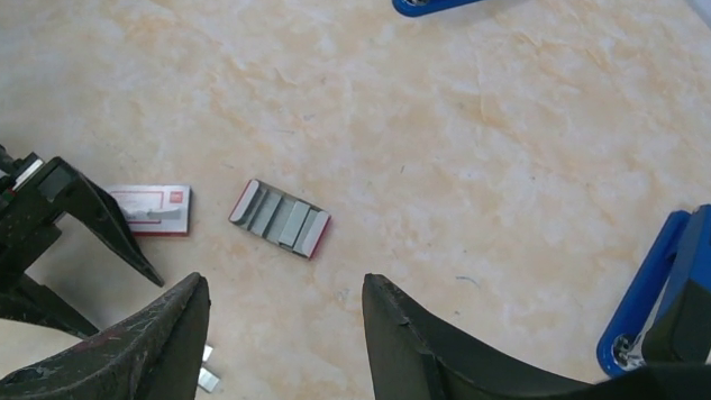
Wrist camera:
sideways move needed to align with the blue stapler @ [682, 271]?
Just about 27.6cm to the right.
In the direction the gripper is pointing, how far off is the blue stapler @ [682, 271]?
Close to 11.0cm.
